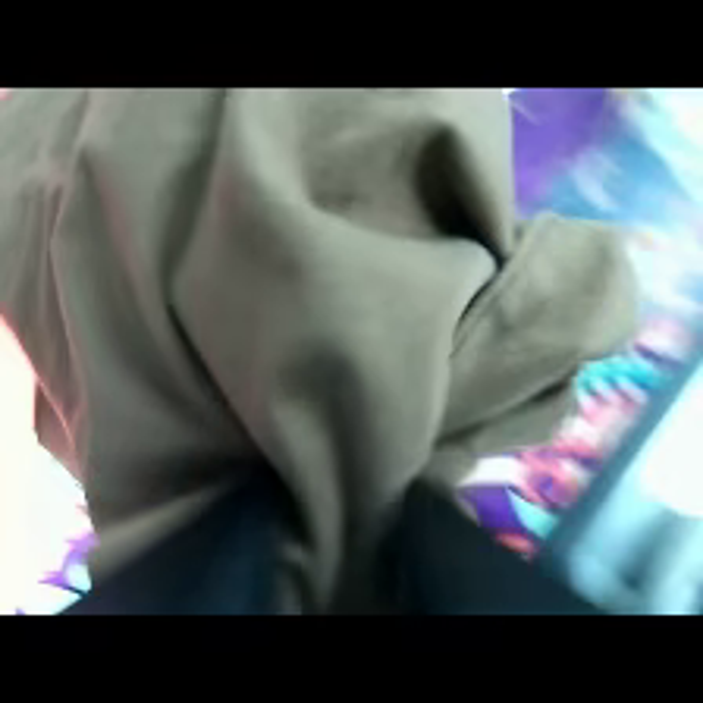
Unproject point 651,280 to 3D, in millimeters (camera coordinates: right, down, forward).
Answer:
(309, -79, 719)

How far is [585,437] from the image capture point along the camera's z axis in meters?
0.633

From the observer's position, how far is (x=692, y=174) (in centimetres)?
78.5

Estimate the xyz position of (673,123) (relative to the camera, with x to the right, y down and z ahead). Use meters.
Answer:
(0.360, -0.250, 0.786)

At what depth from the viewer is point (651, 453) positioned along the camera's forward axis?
669 millimetres

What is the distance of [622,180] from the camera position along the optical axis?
2.389 ft

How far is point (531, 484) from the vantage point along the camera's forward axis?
59.4cm

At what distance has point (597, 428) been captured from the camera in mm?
644

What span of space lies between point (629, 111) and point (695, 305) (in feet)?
0.674

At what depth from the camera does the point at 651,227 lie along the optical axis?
0.735 meters

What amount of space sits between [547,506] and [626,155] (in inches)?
14.47

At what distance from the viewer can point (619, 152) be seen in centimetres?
73.4

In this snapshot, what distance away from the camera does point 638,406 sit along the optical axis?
2.212 feet

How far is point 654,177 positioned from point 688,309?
137 millimetres

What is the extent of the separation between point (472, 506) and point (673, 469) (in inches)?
9.22

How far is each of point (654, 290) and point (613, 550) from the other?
25.8 cm

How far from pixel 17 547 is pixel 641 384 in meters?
0.537

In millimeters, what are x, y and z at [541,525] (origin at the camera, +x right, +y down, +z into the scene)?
(167, 127, 590)
